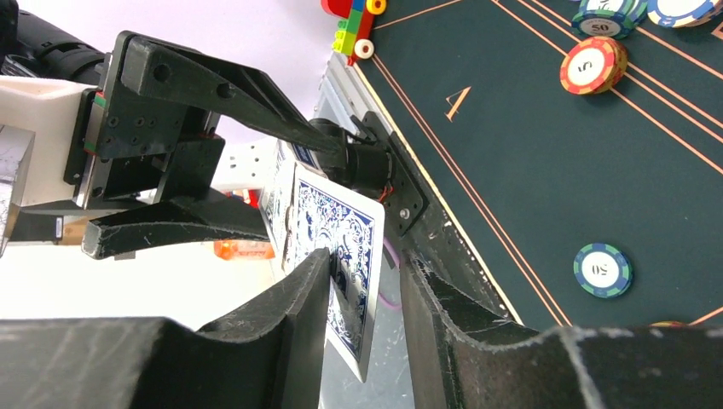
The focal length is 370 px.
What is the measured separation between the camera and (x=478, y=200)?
392 mm

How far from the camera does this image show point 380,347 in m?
0.533

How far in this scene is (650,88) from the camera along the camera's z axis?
0.850ft

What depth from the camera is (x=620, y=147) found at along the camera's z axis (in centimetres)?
27.5

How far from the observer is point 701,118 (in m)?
0.235

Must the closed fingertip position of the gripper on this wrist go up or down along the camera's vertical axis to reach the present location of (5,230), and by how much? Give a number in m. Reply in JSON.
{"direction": "up", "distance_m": 0.018}

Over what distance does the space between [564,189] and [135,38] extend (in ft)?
1.026

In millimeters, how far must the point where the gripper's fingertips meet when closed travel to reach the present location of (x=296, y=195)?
63

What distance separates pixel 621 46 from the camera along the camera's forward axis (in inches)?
10.50

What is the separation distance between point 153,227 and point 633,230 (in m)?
0.318

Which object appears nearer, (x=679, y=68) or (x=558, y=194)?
(x=679, y=68)

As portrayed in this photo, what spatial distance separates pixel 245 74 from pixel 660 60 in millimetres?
280

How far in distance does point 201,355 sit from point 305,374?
0.157 ft

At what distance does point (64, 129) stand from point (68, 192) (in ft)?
0.117

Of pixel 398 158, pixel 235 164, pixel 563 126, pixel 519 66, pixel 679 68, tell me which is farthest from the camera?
pixel 398 158

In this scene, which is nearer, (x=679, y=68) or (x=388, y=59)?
(x=679, y=68)

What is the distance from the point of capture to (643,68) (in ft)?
0.862

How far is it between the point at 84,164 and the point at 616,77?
344mm

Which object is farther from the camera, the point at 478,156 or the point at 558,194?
the point at 478,156

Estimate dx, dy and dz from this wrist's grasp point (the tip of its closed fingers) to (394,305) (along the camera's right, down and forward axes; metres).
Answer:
(0.037, 0.105, 0.357)

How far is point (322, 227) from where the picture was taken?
0.512 feet

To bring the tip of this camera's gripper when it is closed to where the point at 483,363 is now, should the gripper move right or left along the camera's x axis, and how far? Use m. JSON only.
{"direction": "right", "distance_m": 0.016}

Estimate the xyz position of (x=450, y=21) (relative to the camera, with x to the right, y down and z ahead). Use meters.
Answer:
(0.096, -0.220, 0.430)

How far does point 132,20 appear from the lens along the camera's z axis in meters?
0.541

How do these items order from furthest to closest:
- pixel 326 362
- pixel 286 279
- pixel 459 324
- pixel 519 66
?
pixel 326 362 → pixel 519 66 → pixel 286 279 → pixel 459 324

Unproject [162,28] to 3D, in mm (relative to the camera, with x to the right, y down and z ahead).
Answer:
(-316, -278, 562)

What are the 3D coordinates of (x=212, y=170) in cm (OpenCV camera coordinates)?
(-10.2, -2.5, 24.2)
